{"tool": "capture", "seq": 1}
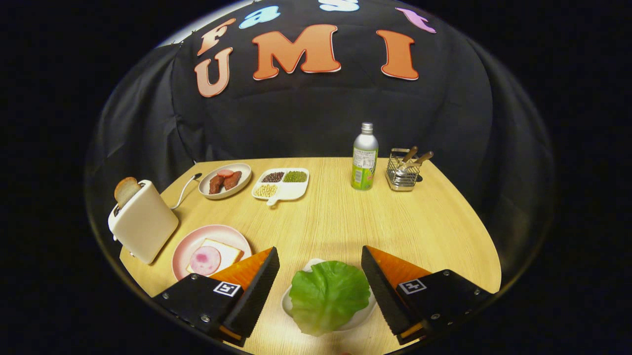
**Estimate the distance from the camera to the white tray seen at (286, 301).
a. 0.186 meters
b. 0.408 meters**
a.

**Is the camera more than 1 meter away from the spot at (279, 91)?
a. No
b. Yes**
a.

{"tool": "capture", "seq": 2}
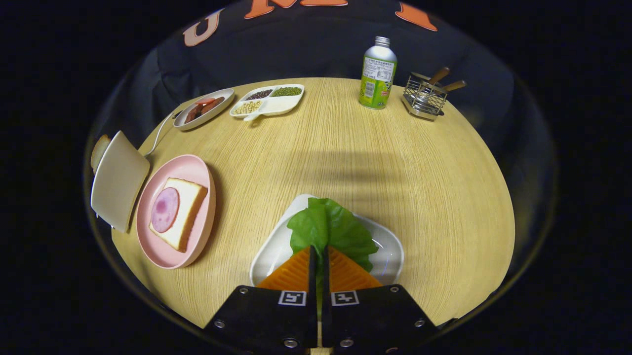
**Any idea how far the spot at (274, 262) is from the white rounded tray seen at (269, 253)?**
0.012 meters

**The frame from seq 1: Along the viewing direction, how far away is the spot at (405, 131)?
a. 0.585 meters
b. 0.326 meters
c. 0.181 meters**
a.

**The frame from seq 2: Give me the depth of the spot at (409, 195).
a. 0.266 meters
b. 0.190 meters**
b.

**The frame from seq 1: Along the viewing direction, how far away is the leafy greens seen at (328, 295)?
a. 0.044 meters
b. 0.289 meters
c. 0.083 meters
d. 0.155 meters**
d.

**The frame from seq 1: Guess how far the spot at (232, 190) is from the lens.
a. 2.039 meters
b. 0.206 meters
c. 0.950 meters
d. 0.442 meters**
d.

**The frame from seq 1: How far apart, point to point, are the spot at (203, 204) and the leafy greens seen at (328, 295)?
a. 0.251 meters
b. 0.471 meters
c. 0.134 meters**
b.

